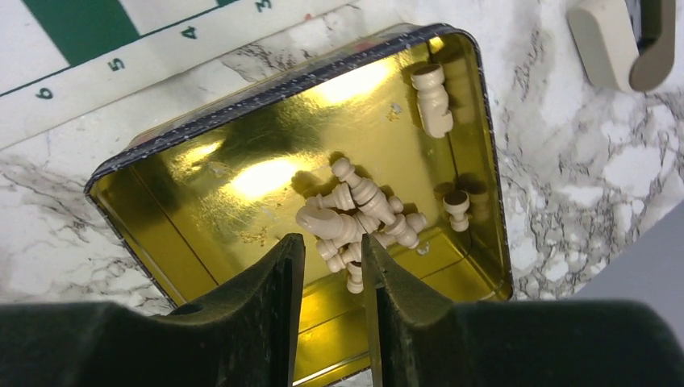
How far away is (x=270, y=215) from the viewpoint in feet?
0.693

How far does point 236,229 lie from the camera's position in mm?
210

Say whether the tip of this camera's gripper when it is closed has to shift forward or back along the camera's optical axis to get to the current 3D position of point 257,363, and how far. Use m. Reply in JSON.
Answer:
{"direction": "back", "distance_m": 0.079}

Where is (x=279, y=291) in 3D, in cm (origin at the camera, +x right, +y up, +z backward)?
(-1.7, -2.5, -9.2)

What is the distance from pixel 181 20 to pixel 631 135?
0.975ft

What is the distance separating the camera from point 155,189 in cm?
18.8

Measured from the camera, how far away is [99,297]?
0.709ft

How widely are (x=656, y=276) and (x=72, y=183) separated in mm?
449

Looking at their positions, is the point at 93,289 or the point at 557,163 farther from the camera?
the point at 557,163

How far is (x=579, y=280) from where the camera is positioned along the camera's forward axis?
31.0 cm

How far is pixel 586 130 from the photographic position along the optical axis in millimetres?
238

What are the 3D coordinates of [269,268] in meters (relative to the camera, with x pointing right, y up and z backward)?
(-0.021, -0.021, -0.099)

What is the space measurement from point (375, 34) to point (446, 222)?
0.433ft

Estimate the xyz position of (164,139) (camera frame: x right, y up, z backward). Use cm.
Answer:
(-7.0, 2.2, -13.6)

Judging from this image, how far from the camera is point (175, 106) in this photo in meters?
0.177

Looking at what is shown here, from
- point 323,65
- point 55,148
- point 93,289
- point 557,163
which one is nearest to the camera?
point 323,65

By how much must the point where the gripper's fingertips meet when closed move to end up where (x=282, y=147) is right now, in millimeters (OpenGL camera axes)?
(-29, 45, -45)

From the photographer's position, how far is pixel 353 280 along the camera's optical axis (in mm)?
234

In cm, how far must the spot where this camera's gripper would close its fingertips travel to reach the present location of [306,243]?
8.0

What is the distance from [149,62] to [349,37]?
9.8cm

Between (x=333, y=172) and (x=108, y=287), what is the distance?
15.7 cm

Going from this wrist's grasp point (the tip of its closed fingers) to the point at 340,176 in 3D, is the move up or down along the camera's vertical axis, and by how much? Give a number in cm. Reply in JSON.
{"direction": "up", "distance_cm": 3.0}

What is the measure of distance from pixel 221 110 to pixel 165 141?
2.4cm

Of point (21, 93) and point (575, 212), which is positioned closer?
point (21, 93)

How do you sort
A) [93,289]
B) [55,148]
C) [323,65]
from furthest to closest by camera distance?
[93,289] → [55,148] → [323,65]

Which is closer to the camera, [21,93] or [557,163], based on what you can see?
[21,93]

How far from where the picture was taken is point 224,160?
0.190m
